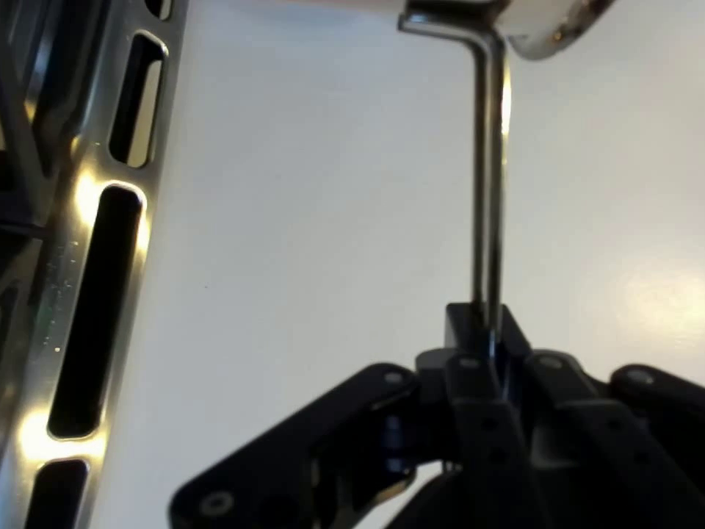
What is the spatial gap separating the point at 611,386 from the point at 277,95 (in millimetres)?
306

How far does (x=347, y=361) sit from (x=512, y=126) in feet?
0.675

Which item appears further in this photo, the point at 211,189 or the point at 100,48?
the point at 211,189

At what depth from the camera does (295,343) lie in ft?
1.183

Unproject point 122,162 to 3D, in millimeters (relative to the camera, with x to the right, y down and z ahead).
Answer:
(-126, -56, 300)

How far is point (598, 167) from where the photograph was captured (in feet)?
1.289

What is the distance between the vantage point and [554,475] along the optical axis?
8.9 cm

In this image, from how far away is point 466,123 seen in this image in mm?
383

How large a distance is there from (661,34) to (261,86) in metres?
0.305

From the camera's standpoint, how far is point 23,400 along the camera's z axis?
0.270m

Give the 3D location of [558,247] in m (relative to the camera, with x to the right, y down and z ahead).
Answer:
(0.150, -0.013, 0.387)

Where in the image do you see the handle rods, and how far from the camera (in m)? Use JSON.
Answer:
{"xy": [490, 169], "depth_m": 0.141}

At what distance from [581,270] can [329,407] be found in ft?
1.087

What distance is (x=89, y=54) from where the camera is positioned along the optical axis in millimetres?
272

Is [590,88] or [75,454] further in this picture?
[590,88]

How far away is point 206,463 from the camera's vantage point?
347 mm

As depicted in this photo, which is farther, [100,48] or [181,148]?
[181,148]

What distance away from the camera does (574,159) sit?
0.391 m
